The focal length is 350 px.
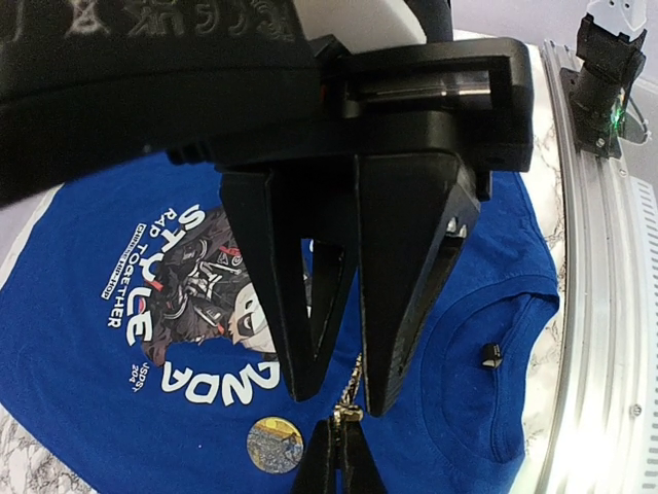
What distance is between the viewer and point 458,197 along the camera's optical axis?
7.8cm

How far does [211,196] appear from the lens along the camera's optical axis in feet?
1.166

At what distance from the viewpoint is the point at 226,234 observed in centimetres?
32.7

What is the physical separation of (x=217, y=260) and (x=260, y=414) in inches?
5.78

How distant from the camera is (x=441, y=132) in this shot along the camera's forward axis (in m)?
0.072

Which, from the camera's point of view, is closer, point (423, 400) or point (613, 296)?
point (423, 400)

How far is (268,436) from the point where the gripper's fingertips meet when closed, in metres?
0.165

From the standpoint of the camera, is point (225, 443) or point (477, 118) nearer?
point (477, 118)

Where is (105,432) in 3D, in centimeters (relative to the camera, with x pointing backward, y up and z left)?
(-23.6, -16.0, 20.7)

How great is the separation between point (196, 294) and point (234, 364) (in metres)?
0.078

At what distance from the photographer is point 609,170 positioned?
1.045 ft

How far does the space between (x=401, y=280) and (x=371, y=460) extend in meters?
0.043

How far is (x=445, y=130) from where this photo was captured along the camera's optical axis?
2.85 inches

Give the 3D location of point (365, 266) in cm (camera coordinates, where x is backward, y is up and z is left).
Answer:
(-8.5, -0.3, -0.7)

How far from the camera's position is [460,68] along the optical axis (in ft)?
0.233

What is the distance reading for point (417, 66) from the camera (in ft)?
0.244

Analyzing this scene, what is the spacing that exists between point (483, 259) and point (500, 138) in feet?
0.723

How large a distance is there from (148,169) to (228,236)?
181mm

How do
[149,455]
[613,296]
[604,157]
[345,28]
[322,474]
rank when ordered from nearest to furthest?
1. [322,474]
2. [345,28]
3. [149,455]
4. [613,296]
5. [604,157]

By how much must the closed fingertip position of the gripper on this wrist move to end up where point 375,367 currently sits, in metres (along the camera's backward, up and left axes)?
(-0.001, 0.021, -0.010)

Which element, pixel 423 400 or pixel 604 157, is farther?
pixel 604 157

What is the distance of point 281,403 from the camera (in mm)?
240

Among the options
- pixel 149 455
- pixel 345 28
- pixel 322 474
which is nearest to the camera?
pixel 322 474

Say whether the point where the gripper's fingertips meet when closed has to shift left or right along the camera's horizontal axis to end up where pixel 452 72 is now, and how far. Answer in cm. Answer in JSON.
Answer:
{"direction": "right", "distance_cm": 2.7}

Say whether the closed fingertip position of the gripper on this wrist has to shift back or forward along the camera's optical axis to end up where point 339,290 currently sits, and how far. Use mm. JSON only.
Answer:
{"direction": "forward", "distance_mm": 45}

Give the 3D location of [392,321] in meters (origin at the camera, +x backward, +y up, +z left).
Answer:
(-0.087, -0.017, -0.015)

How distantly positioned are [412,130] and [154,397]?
28.8 centimetres
